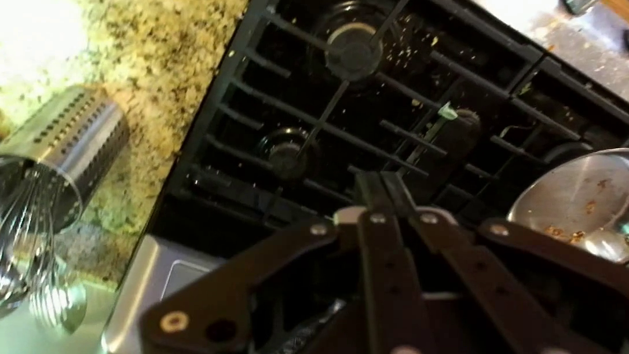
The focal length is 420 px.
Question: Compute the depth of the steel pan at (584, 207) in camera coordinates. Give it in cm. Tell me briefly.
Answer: I'd estimate 73.6 centimeters.

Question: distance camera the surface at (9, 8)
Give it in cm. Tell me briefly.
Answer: Roughly 53.4 centimeters.

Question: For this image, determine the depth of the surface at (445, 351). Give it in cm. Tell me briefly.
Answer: Roughly 8.3 centimeters from the viewpoint.

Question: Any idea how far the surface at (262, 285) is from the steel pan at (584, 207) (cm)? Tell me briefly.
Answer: Somewhere around 79.3 centimeters.

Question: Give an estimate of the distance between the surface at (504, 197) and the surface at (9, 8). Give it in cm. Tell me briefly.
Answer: Straight line: 78.1 centimeters.

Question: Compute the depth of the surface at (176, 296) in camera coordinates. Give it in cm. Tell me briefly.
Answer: Looks like 9.4 centimeters.

